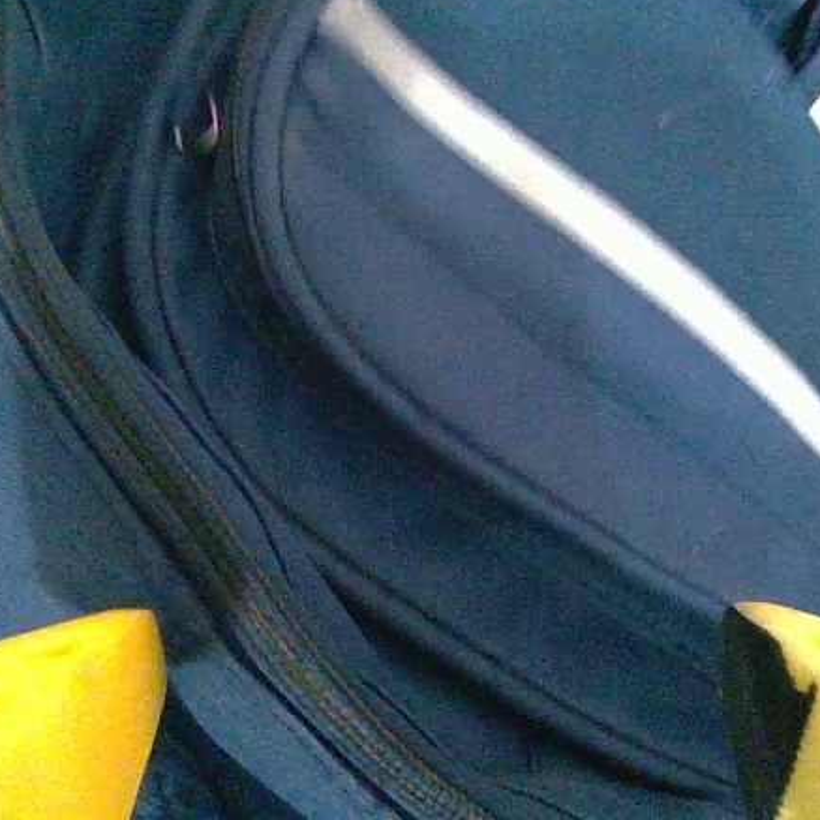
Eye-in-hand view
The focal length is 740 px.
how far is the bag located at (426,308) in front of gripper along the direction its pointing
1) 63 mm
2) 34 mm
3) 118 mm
1

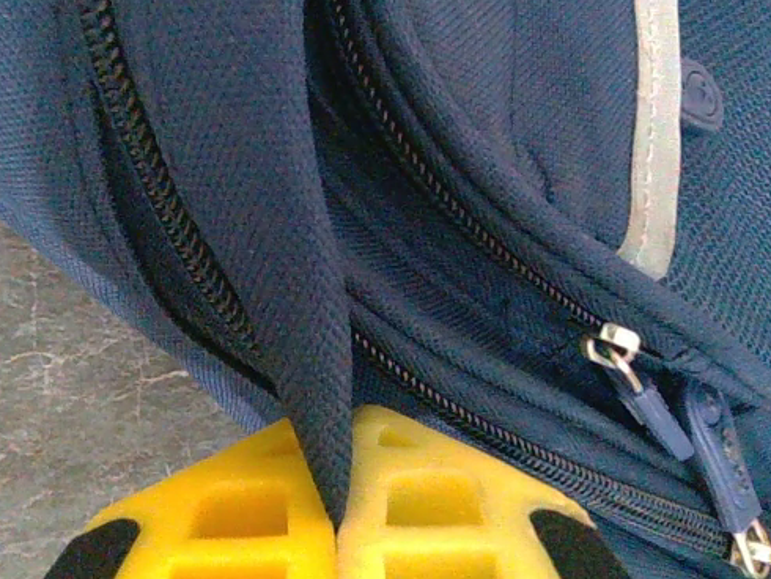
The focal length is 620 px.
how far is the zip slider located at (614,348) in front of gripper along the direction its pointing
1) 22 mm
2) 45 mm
1

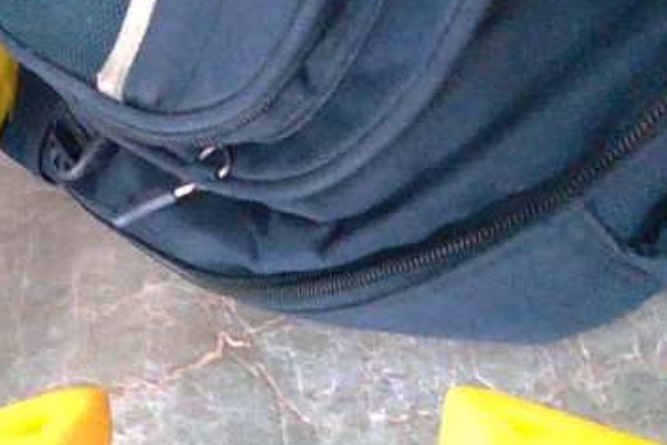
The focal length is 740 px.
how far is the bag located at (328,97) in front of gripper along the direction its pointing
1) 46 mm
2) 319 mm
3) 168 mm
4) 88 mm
4

